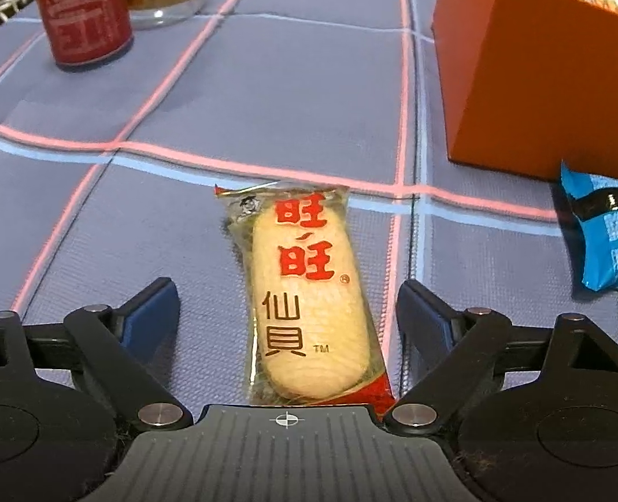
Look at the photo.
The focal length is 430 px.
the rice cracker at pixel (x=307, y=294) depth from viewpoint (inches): 5.6
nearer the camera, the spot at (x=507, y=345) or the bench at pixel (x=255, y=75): spot at (x=507, y=345)
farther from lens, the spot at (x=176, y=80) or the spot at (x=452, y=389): spot at (x=176, y=80)
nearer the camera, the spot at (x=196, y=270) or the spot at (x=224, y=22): spot at (x=196, y=270)
